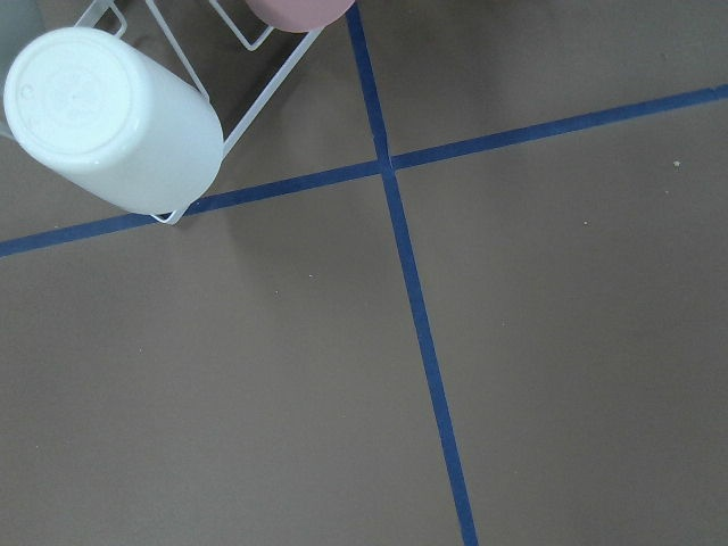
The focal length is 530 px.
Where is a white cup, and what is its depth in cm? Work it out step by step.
Pixel: (102, 114)
Edge pixels: (76, 183), (150, 59)
Size in the image = √((150 − 76)² + (183 − 59)²) = 144 px
True size ≈ 5.9 cm
Distance from the camera = focal length × true size / size in the image = 530 × 5.9 / 144 = 21.7 cm
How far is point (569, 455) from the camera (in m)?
0.361
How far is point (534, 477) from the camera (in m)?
0.361
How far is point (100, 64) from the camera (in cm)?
20.1
